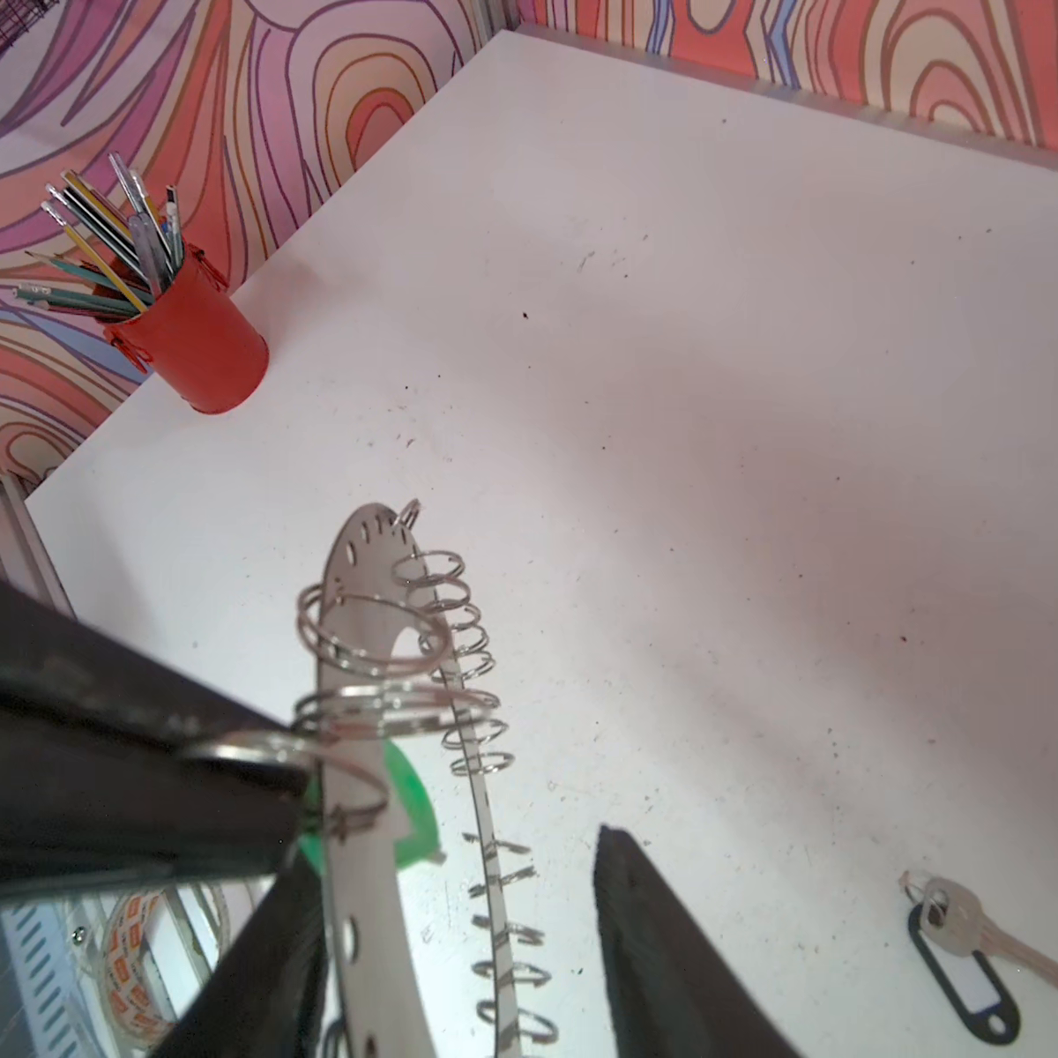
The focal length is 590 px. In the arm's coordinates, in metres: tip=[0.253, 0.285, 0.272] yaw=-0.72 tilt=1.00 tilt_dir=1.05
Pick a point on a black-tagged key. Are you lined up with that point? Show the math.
Black-tagged key: pixel (963, 942)
Where the gripper would land, going straight down: (595, 871)
Gap right in the image ≈ 0.156 m
Gap up in the image ≈ -0.027 m
Image right, in the arm's axes = (cos(yaw), sin(yaw)) = (cos(-0.72), sin(-0.72)) = (0.752, -0.659)
Image up, in the arm's axes = (-sin(yaw), cos(yaw)) = (0.659, 0.752)
Move = gap right × image right + gap up × image up = 0.156 × (0.752, -0.659) + (-0.027) × (0.659, 0.752) = (0.100, -0.123) m
Target = tip + move = (0.253, 0.285) + (0.100, -0.123) = (0.353, 0.162) m
Length of the move = √(0.100² + (-0.123)²) = 0.159 m
Lined up (within 0.02 m)? 0.159 ≥ 0.02, so no
